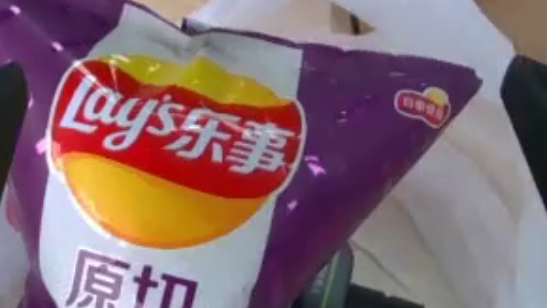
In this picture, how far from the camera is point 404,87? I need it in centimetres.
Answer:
Roughly 17.0 centimetres
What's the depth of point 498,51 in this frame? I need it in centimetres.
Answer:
Roughly 25.7 centimetres
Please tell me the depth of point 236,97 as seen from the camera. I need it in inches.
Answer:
Roughly 6.3 inches
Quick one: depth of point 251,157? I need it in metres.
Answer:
Roughly 0.150 metres
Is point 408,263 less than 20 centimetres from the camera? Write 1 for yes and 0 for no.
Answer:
0
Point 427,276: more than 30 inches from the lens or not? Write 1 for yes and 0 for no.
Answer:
0
